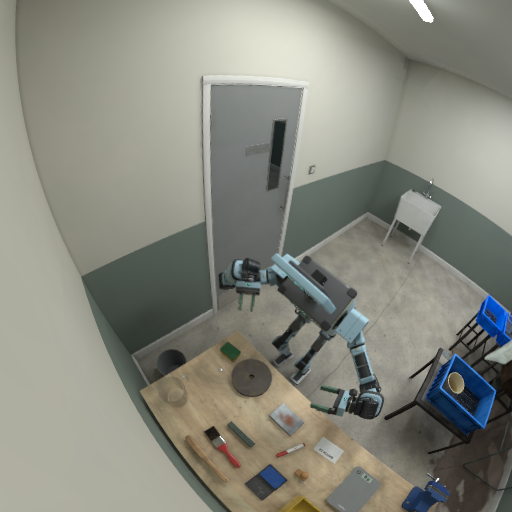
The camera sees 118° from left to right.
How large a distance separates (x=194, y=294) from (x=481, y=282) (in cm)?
410.9

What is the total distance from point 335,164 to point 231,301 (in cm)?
181.5

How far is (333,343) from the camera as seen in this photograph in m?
2.228

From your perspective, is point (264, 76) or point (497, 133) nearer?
point (264, 76)

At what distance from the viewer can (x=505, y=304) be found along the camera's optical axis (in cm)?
243.7

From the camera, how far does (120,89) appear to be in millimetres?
829

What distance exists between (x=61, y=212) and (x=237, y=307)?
1876 mm

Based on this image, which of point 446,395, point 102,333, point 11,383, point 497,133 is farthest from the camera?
point 497,133

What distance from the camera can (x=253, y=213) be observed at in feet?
6.523

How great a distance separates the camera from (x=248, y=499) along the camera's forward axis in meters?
0.663

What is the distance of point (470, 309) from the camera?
2567mm

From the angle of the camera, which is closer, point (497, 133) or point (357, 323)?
point (357, 323)

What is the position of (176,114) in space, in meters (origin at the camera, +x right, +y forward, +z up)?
(-0.413, 1.099, 0.734)

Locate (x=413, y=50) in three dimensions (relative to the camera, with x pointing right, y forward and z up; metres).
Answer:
(1.830, 1.754, 2.387)

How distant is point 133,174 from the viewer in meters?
1.135

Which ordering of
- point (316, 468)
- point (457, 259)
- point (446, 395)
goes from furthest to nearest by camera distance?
1. point (457, 259)
2. point (446, 395)
3. point (316, 468)

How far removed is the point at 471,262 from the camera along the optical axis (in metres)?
2.805

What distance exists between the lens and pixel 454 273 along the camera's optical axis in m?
3.091

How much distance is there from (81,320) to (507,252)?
4.520 m

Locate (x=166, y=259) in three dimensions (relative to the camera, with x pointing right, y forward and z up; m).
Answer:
(-0.610, 1.619, -0.024)

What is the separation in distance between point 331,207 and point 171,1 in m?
2.670

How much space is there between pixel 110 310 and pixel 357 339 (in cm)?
155.1

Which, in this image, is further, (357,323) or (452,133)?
(452,133)
